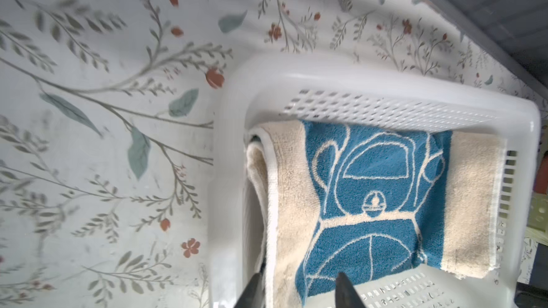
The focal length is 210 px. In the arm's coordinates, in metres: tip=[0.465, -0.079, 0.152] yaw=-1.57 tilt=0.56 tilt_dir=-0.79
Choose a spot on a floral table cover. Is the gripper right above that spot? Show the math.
Floral table cover: pixel (121, 56)
Going straight down, the gripper lands at: (243, 208)
Gap right in the image ≈ -0.091 m
Gap up in the image ≈ 0.125 m
Image right, in the arm's axes = (cos(yaw), sin(yaw)) = (cos(-1.57), sin(-1.57)) = (0.001, -1.000)
Image up, in the arm's axes = (-sin(yaw), cos(yaw)) = (1.000, 0.001)
Move = gap right * image right + gap up * image up = -0.091 * (0.001, -1.000) + 0.125 * (1.000, 0.001) = (0.125, 0.091) m
New position = tip + move = (0.465, -0.079) + (0.125, 0.091) = (0.590, 0.012) m
Distance to move = sqrt(0.125^2 + 0.091^2) = 0.155 m
Lined up (within 0.02 m)? 0.155 >= 0.02, so no
